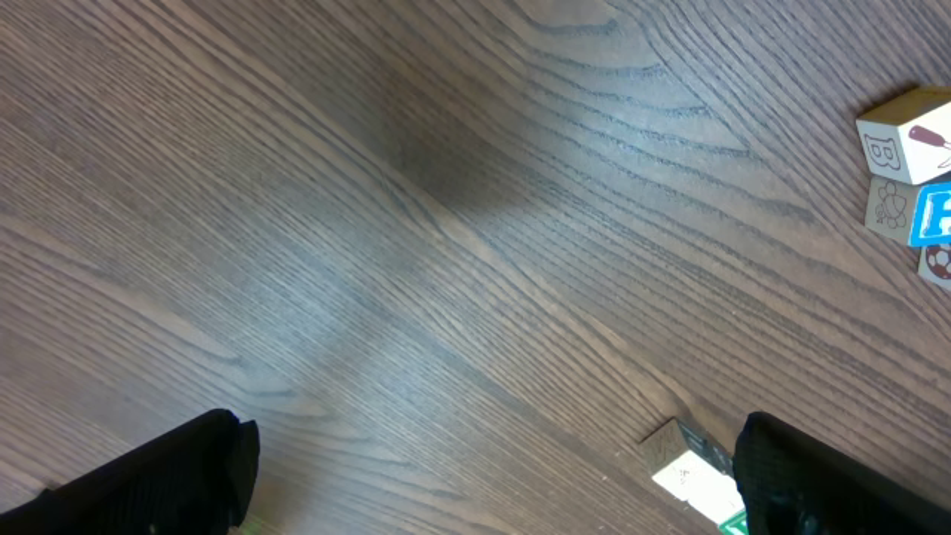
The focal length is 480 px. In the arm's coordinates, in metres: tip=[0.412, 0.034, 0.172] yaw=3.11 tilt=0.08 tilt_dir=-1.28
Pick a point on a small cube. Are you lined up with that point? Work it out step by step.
Small cube: at (907, 127)
Spot straight below the gripper: (484, 208)
Gap right in the image ~ 0.183 m
Gap up in the image ~ 0.049 m
Image right, in the arm's axes = (cos(yaw), sin(yaw)) = (cos(3.11), sin(3.11)) = (-1.000, 0.032)
Image up, in the arm's axes = (-sin(yaw), cos(yaw)) = (-0.032, -1.000)
Move = gap right * image right + gap up * image up = 0.183 * (-1.000, 0.032) + 0.049 * (-0.032, -1.000) = (-0.185, -0.043) m
Target = tip + move = (0.412, 0.034) + (-0.185, -0.043) = (0.227, -0.009) m
Distance to move = sqrt((-0.185)**2 + (-0.043)**2) = 0.190 m
Lined up (within 0.02 m)? 0.190 >= 0.02, so no
